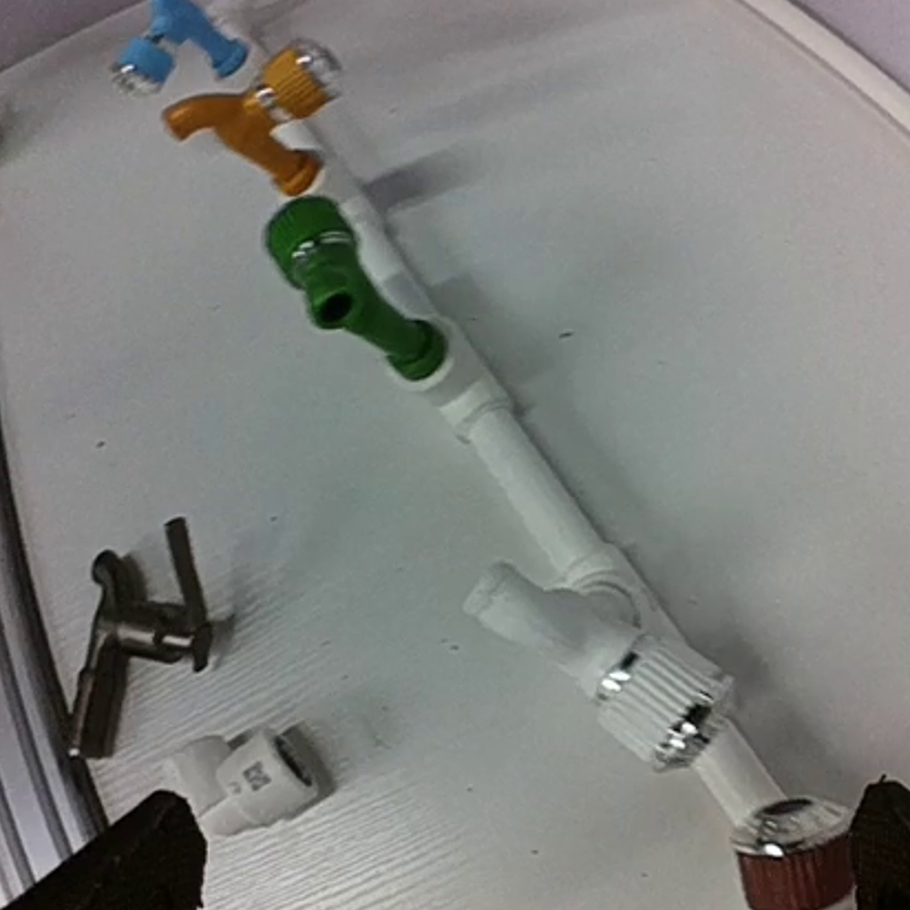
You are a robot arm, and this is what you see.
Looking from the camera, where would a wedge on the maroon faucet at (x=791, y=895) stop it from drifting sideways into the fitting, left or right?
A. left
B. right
A
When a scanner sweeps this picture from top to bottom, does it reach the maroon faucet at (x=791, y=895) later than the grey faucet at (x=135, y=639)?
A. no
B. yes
B
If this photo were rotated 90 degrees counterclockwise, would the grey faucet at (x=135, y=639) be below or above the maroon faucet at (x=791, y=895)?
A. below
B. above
A
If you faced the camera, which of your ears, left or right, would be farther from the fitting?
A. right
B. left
B
